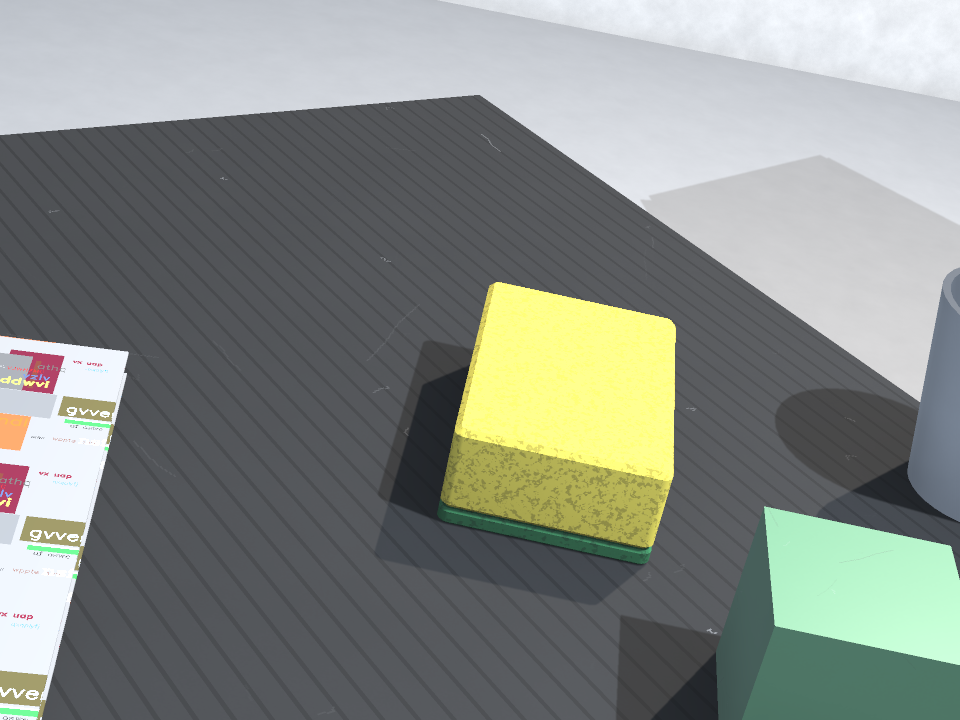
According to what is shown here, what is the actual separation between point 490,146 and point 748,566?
0.395 meters

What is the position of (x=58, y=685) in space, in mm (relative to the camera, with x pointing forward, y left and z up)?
(449, 116, -90)

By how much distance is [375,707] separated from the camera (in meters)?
0.464

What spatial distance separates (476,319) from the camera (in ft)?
2.213

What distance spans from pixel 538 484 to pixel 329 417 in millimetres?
94

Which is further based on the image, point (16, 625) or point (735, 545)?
point (735, 545)

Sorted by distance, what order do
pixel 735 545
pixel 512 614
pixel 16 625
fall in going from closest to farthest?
pixel 16 625 < pixel 512 614 < pixel 735 545

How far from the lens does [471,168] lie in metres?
0.808

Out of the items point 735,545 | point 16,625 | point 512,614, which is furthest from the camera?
point 735,545

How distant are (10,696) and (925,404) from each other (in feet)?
1.147

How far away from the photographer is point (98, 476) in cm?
53.3

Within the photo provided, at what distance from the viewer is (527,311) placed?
60.8cm

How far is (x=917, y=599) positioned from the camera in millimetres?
459

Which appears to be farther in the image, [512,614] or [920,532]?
[920,532]

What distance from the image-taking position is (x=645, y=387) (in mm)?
575

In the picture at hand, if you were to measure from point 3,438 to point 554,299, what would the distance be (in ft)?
0.694

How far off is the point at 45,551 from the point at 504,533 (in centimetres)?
15.2

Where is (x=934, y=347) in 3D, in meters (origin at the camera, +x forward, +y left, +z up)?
(0.599, -0.168, 0.005)

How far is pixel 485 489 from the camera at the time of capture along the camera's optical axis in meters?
0.538

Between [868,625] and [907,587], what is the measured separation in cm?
2.6

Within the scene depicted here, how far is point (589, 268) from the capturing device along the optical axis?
73.5 cm

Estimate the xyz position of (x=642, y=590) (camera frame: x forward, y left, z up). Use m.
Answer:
(0.535, -0.054, -0.076)
